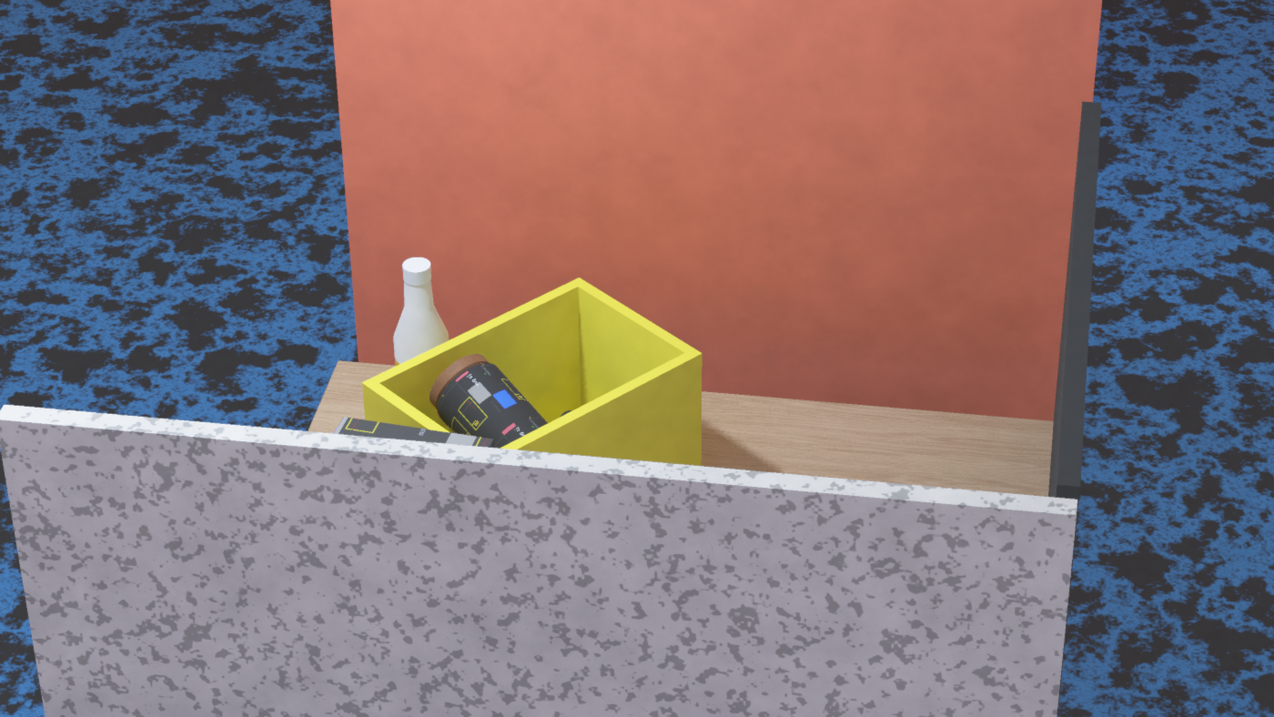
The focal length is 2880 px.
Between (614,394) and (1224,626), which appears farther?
(1224,626)

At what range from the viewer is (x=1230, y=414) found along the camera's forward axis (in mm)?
4560

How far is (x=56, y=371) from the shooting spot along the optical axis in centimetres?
468.7

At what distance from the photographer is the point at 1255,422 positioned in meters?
4.541

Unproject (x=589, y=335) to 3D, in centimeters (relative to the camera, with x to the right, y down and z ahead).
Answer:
(-5.3, -2.6, 318.6)

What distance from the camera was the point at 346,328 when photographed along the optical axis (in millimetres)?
4782

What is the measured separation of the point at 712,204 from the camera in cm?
329.1

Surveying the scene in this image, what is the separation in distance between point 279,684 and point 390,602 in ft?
0.466

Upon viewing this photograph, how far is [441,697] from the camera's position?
7.789ft

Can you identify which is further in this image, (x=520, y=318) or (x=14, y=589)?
(x=14, y=589)

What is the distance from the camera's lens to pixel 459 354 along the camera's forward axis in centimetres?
308.1

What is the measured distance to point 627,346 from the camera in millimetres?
3136

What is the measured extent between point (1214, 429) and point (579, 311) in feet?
5.467

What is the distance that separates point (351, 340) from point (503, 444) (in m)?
1.827

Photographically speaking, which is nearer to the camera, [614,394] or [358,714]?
[358,714]

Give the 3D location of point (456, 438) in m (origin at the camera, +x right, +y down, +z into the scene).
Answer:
(-0.180, 0.079, 2.867)

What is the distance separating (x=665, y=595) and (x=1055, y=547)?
0.311m

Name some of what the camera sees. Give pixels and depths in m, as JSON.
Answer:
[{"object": "jar", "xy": [482, 402], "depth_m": 2.982}]
